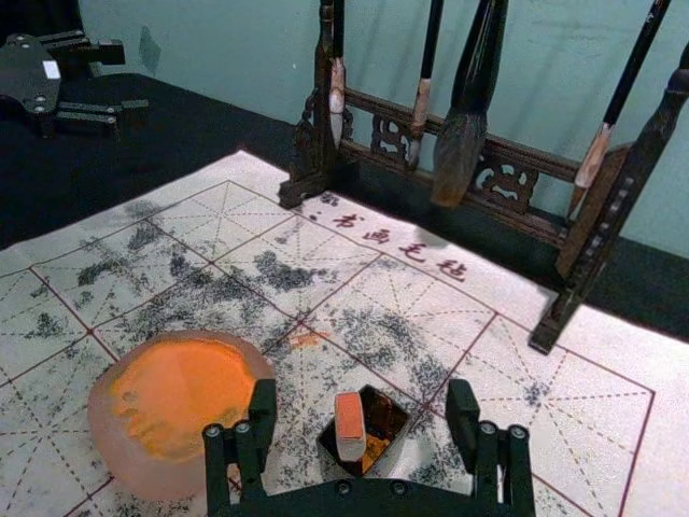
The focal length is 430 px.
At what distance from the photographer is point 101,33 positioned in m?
0.775

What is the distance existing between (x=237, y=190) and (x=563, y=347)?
32.3 cm

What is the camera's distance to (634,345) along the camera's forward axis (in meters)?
0.282

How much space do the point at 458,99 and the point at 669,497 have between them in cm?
24.3

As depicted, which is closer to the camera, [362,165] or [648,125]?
[648,125]

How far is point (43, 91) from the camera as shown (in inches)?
11.23

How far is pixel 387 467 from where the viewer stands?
19.7 centimetres

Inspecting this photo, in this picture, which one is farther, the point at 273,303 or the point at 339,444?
the point at 273,303

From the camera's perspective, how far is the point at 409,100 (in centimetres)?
45.3

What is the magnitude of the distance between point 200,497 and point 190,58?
637 millimetres

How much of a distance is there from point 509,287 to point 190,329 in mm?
236

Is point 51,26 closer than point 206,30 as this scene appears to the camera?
No

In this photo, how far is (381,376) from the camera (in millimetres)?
260

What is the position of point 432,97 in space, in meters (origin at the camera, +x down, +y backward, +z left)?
(-0.166, -0.434, -0.093)

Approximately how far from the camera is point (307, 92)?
21.03 inches

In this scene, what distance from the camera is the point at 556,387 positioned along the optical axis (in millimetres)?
256

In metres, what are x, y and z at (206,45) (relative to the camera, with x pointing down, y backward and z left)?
(-0.310, -0.613, 0.198)

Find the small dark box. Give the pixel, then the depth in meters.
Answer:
[383, 409], 0.206 meters
